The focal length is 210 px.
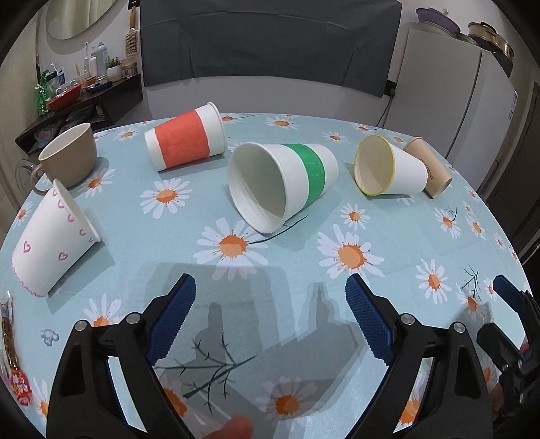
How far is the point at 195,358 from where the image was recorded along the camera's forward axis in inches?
4.20

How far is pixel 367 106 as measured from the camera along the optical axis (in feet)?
2.882

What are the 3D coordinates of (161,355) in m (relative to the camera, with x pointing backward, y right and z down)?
(-0.064, -0.045, 0.056)

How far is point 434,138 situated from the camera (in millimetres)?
630

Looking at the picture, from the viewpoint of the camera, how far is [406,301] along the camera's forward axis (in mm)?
145

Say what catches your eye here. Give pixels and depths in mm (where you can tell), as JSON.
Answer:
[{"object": "heart cup", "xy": [51, 243]}, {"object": "red cup", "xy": [186, 138], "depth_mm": 206}, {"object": "green cup", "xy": [287, 182], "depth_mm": 140}, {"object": "yellow-rimmed cup", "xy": [392, 169], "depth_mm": 192}]

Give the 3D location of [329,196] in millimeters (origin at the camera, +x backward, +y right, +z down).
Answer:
(-227, 68, -27)

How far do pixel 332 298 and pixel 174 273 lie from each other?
12.4cm

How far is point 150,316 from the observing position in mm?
70

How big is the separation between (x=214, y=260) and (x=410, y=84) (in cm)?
114.3

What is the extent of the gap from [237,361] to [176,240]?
0.364 feet

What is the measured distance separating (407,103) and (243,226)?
1.068m

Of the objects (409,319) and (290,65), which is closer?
(409,319)

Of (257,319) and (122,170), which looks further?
(122,170)

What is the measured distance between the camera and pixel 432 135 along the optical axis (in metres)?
0.642

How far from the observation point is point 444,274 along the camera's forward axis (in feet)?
0.542

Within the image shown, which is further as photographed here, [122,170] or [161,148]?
[122,170]

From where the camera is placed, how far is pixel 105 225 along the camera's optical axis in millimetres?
167
